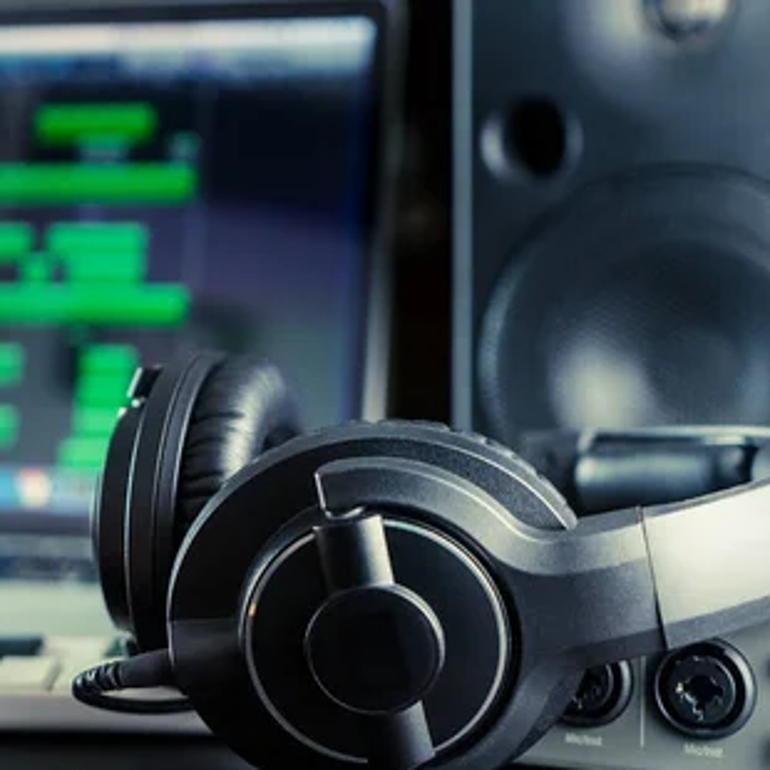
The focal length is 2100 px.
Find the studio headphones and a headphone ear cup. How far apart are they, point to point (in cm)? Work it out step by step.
Studio headphones: at (433, 570), depth ≈ 53.3 cm
Headphone ear cup: at (177, 473), depth ≈ 58.0 cm
Difference across the image ≈ 7.0 cm
Depth difference = 58.0 - 53.3 = 4.7 cm
Distance = √(difference across the image² + depth difference²) = √(7.0² + 4.7²) = 8.4 cm
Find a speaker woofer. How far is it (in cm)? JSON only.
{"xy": [681, 316], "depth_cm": 73.9}
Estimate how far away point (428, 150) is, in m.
0.89
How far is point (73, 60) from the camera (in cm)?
85.3
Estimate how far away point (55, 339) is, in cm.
83.4
